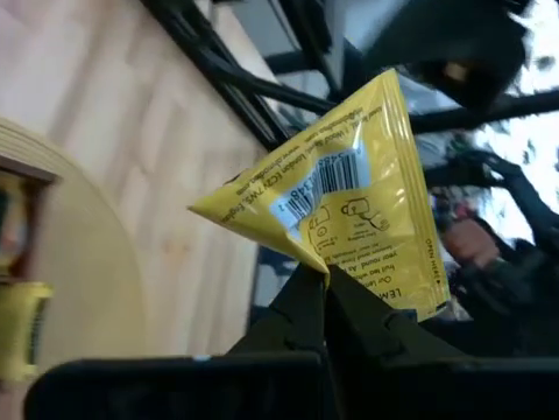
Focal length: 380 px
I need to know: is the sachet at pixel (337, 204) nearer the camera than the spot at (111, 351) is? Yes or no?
Yes
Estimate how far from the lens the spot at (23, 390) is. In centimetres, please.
About 32.3 cm
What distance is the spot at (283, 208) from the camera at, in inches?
About 3.9 in
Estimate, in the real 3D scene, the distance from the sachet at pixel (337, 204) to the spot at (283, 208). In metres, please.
About 0.016 m
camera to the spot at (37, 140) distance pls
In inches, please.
About 13.9 in
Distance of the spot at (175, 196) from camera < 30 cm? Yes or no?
No
